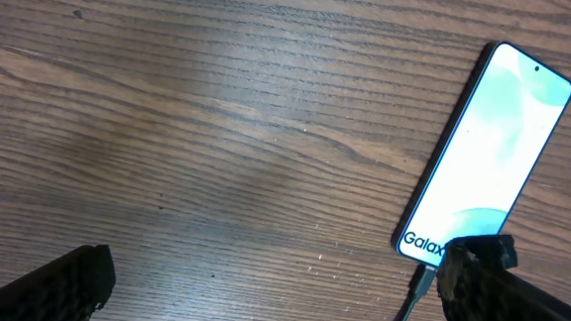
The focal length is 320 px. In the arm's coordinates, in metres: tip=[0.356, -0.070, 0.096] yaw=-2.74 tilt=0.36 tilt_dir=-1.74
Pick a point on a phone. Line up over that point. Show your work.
Phone: at (516, 94)
Going straight down, the gripper lands at: (225, 179)
Gap right in the image ~ 0.196 m
Gap up in the image ~ 0.055 m
Image right, in the arm's axes = (cos(yaw), sin(yaw)) = (cos(-2.74), sin(-2.74)) = (-0.920, -0.391)
Image up, in the arm's axes = (-sin(yaw), cos(yaw)) = (0.391, -0.920)
Move = gap right * image right + gap up * image up = 0.196 * (-0.920, -0.391) + 0.055 * (0.391, -0.920) = (-0.159, -0.127) m
Target = tip + move = (0.356, -0.070) + (-0.159, -0.127) = (0.197, -0.197) m
Length of the move = sqrt((-0.159)**2 + (-0.127)**2) = 0.203 m
Lined up already (within 0.02 m)? 0.203 >= 0.02, so no
